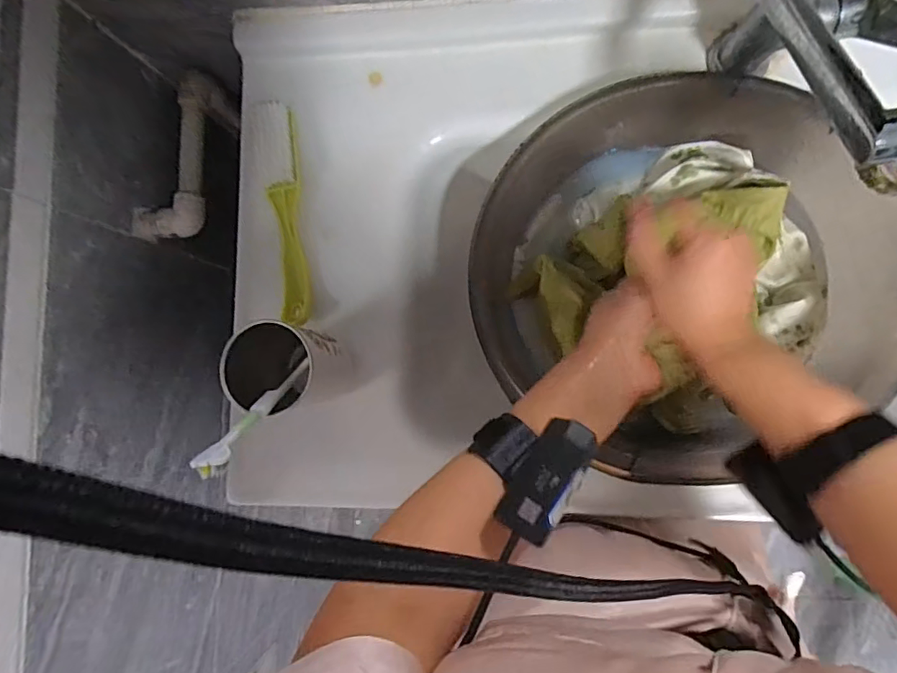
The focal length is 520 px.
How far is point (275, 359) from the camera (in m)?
0.444
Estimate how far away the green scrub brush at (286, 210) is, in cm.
53.6
